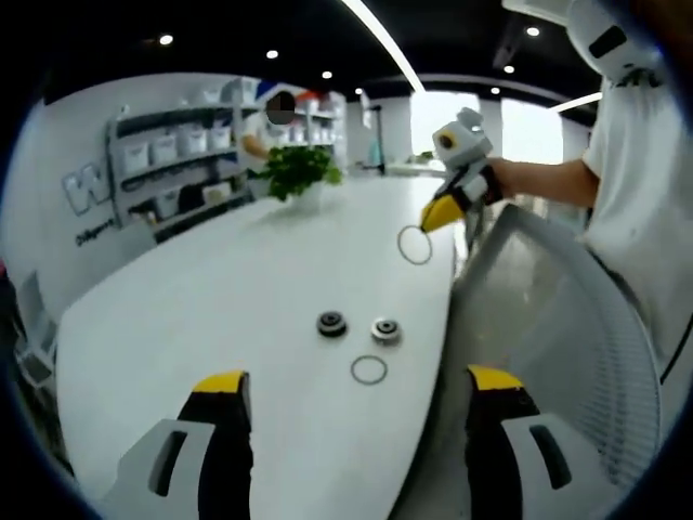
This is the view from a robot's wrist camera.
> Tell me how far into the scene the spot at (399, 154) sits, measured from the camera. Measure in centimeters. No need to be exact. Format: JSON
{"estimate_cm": 481}
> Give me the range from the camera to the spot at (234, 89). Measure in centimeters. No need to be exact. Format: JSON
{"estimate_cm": 181}
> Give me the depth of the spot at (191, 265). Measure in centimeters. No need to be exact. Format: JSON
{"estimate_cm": 57}
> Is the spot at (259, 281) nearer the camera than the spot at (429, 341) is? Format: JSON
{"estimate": false}
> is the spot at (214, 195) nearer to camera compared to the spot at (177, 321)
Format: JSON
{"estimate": false}
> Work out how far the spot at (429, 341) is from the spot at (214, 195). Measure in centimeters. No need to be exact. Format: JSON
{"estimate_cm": 262}
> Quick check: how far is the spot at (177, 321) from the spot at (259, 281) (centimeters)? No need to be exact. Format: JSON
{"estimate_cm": 20}
